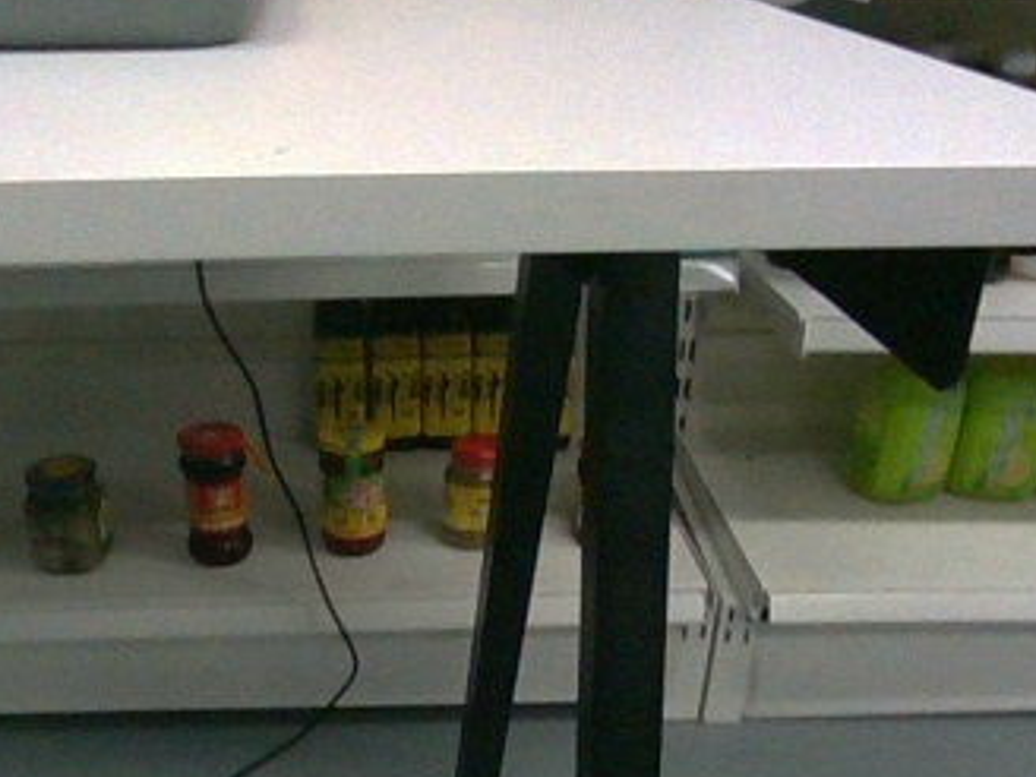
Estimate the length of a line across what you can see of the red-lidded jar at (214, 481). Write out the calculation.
Actual size ≈ 14.5 cm
Edges: (212, 424), (217, 566)
Apparent size = √((217 − 212)² + (566 − 424)²) = 142 px
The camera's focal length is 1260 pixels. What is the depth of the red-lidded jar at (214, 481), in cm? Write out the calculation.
Distance from the camera = focal length × actual size ÷ apparent size = 1260 × 14.5 ÷ 142 = 128.7 cm
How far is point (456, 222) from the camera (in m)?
0.36
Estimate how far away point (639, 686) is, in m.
0.61
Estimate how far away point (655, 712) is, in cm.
61.2
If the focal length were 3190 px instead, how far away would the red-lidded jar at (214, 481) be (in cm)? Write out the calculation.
Distance from the camera = focal length × actual size ÷ apparent size = 3190 × 14.5 ÷ 142 = 325.7 cm
